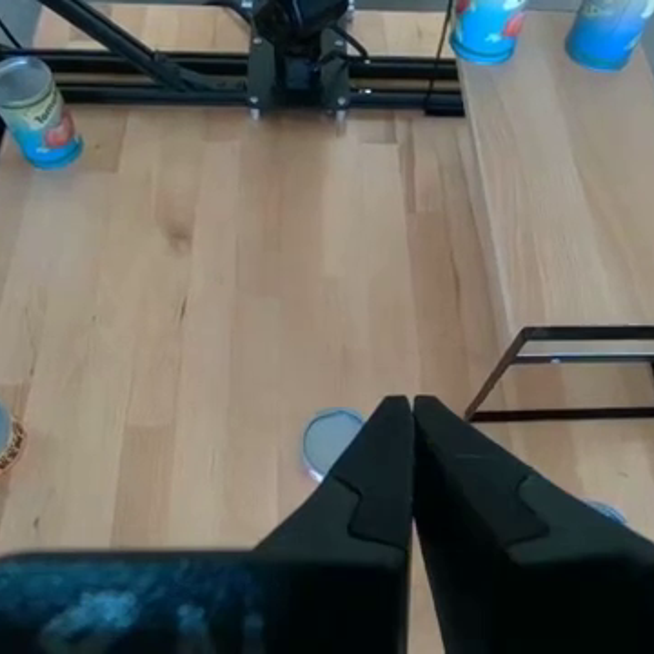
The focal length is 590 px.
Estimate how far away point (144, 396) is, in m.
0.559
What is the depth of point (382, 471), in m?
0.072
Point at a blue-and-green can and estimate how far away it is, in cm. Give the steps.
Position in the image: (22, 91)
Endpoints: (8, 125), (60, 99)
Size in pixels = √((60 - 8)² + (125 - 99)²) = 58 px
Actual size ≈ 6.0 cm
Distance = focal length · actual size / size in pixels = 590 · 6.0 / 58 = 61.0 cm
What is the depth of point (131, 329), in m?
0.591
